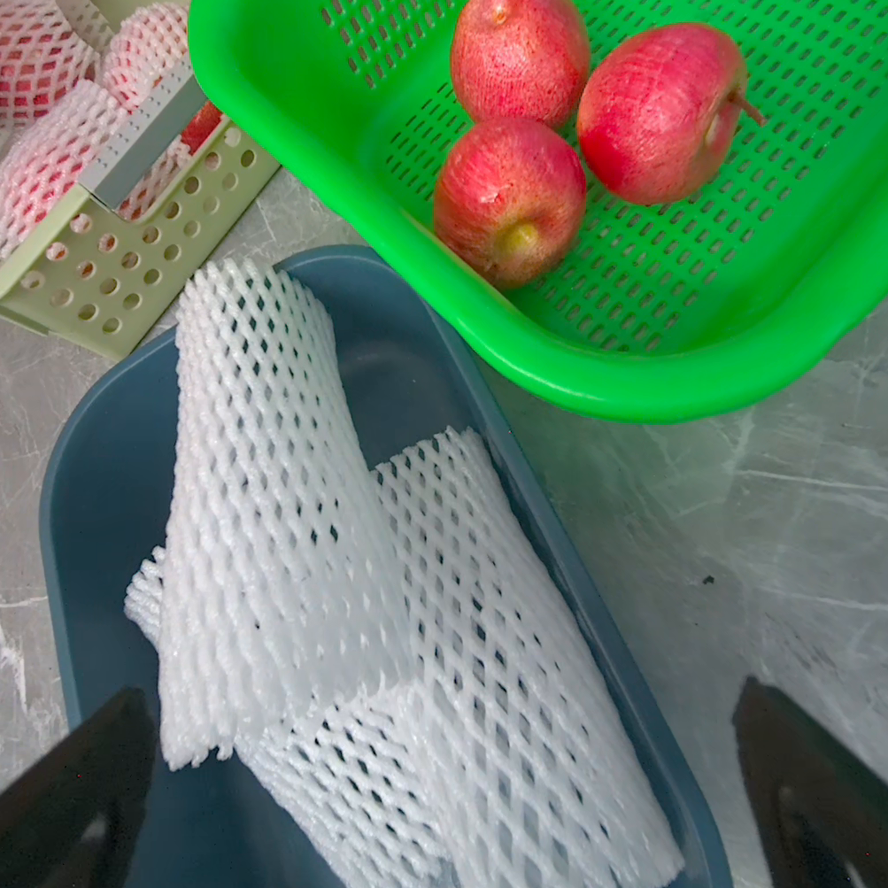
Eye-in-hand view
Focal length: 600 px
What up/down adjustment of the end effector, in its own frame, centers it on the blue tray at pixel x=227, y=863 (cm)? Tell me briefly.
The gripper should go 14.8 cm down.
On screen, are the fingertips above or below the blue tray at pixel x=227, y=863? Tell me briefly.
In the picture, the fingertips are above the blue tray at pixel x=227, y=863.
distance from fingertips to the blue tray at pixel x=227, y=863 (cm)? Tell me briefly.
The fingertips are 17.6 cm from the blue tray.
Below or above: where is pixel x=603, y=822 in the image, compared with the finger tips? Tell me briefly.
Pixel x=603, y=822 appears below the finger tips in the image.
